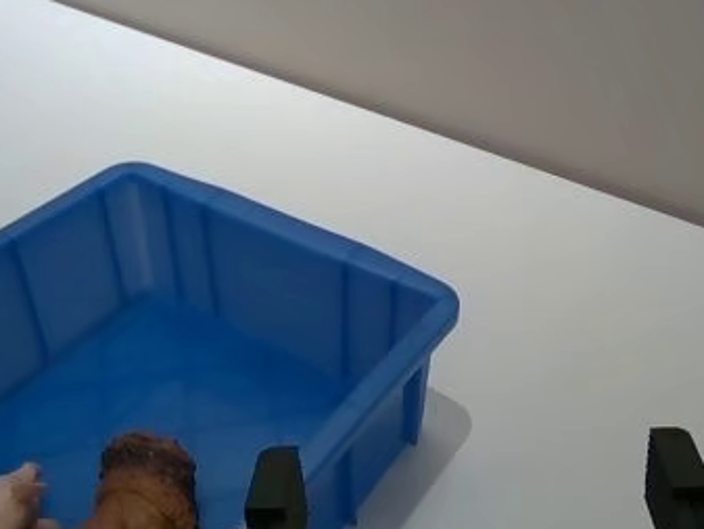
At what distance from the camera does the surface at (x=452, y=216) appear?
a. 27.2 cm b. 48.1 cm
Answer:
b
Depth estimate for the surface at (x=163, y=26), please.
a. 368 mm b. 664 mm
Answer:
b
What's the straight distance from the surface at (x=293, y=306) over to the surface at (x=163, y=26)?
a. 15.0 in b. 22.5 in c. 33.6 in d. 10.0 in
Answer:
a
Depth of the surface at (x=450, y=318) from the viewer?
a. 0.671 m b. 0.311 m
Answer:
b
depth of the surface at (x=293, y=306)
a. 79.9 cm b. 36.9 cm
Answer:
b
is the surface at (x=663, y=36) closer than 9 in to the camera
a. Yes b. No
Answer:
b
